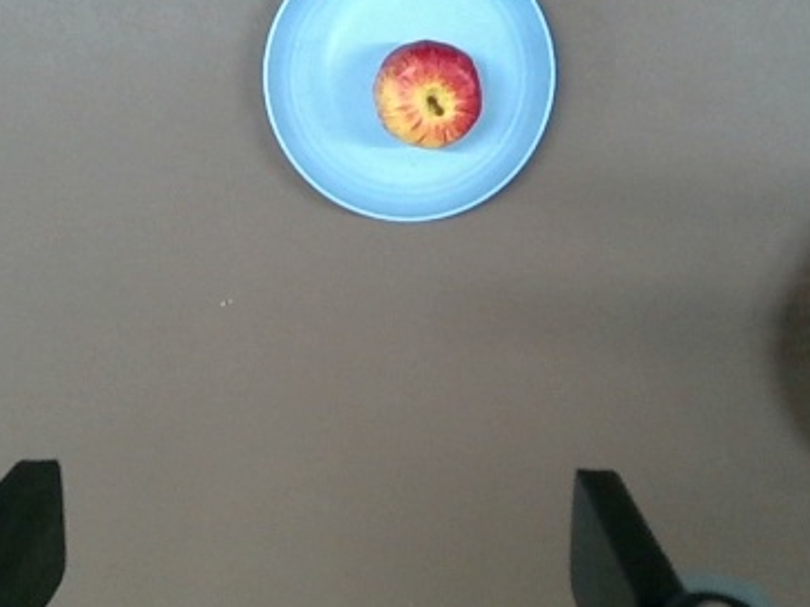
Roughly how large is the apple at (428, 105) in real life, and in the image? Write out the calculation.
Physical size ≈ 6.7 cm
Edges: (428, 43), (428, 148)
Apparent size = 148 - 43 = 105 px
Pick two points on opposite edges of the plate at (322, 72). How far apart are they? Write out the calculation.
Physical size ≈ 20.2 cm
Edges: (262, 75), (556, 75)
Apparent size = 556 - 262 = 294 px
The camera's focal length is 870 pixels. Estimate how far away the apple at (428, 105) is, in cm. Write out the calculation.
Distance from the camera = focal length × physical size / apparent size = 870 × 6.7 / 105 = 55.5 cm
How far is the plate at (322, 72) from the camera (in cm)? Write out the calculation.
Distance from the camera = focal length × physical size / apparent size = 870 × 20.2 / 294 = 59.8 cm
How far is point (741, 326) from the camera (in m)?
0.641
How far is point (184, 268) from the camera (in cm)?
63.7
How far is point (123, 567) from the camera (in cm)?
67.1
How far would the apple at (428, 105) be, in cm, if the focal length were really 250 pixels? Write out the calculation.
Distance from the camera = focal length × physical size / apparent size = 250 × 6.7 / 105 = 16.0 cm
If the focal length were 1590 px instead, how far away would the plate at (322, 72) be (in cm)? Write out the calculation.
Distance from the camera = focal length × physical size / apparent size = 1590 × 20.2 / 294 = 109.2 cm
